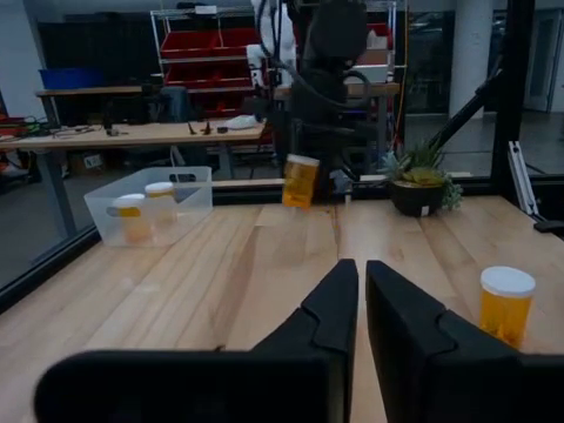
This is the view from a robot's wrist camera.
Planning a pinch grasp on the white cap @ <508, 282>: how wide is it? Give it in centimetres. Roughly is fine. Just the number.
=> 5
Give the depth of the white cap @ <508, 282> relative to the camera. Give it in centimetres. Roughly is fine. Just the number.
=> 34
